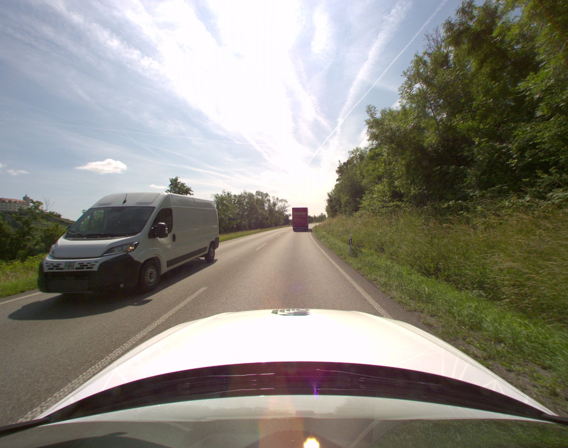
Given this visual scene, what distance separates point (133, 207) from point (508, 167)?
39.4 feet

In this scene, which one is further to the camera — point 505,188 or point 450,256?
point 505,188

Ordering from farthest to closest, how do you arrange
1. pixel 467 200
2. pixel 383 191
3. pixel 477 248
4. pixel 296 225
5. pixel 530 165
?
pixel 296 225, pixel 383 191, pixel 467 200, pixel 530 165, pixel 477 248

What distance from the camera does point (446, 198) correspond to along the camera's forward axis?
1036 cm

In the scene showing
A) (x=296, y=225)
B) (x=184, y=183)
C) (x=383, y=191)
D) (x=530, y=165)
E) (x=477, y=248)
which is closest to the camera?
(x=477, y=248)

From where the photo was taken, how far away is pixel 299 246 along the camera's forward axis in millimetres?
14558

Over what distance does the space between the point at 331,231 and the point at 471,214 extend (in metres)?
19.2

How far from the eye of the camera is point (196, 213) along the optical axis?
26.6ft

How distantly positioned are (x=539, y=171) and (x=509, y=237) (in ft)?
11.9

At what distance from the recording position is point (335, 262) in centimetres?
882

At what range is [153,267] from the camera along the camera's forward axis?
582 cm

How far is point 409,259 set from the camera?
745 centimetres

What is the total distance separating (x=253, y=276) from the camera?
21.9 feet

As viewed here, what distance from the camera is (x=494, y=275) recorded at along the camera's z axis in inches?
184

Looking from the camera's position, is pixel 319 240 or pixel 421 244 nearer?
pixel 421 244

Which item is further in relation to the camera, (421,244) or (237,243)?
(237,243)

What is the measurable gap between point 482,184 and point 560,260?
5932mm

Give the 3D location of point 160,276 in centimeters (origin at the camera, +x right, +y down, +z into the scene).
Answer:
(-322, 136, 608)

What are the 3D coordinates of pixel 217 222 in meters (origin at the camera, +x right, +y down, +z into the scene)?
(-2.91, -0.07, 10.13)

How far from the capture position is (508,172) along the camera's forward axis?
24.3 ft

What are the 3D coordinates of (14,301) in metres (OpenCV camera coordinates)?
(-5.76, 1.64, 5.05)

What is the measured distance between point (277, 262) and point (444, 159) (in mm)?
10000

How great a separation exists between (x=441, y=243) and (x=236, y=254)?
846 centimetres
